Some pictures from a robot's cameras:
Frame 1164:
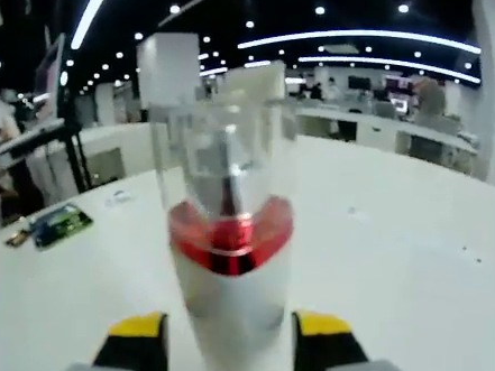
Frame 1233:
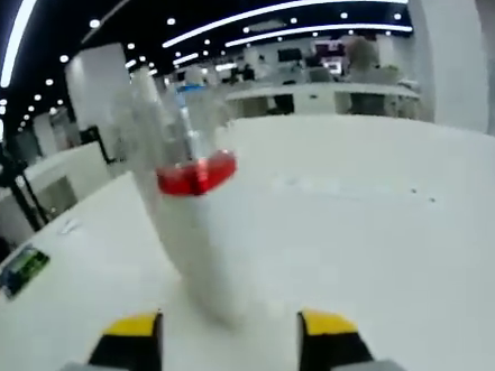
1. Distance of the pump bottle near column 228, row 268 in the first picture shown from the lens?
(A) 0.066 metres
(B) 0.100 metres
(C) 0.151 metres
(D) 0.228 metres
(A)
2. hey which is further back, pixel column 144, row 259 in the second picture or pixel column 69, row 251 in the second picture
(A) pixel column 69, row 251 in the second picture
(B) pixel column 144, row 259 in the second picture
(A)
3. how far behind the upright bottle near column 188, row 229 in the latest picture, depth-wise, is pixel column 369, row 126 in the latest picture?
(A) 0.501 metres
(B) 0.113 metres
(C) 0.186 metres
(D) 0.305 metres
(A)
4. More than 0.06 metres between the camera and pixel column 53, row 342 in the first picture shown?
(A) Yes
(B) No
(A)
